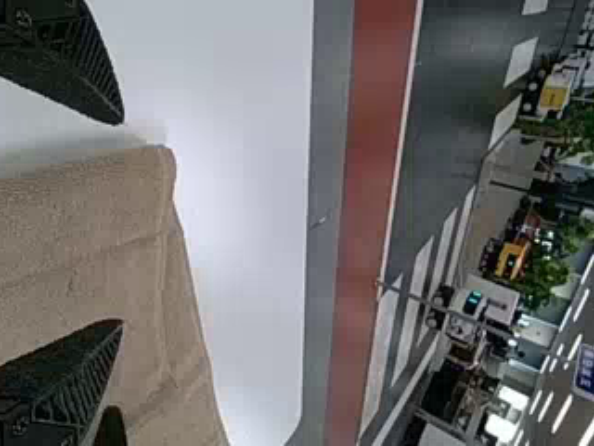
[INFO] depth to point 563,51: 10.82 meters
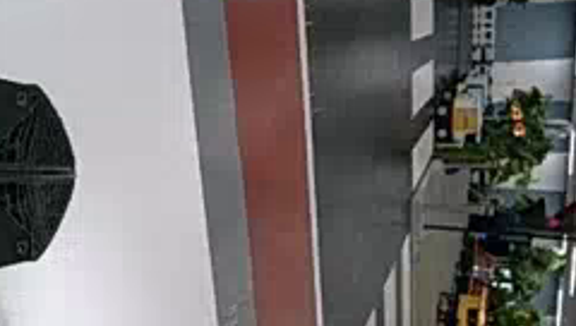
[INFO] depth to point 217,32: 2.13 meters
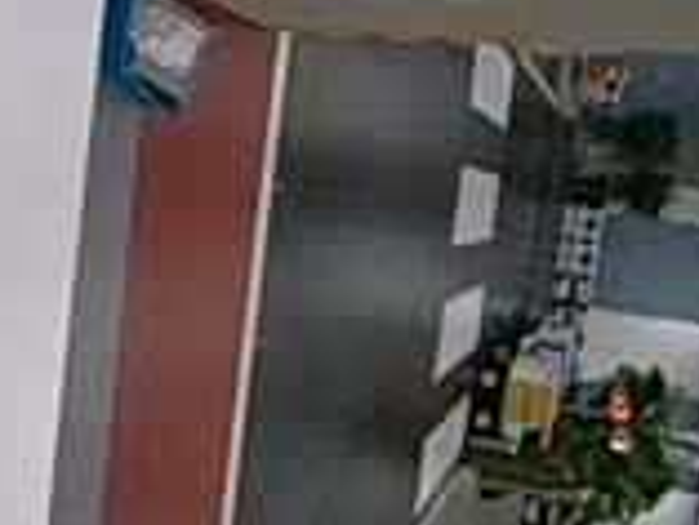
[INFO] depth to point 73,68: 0.45 meters
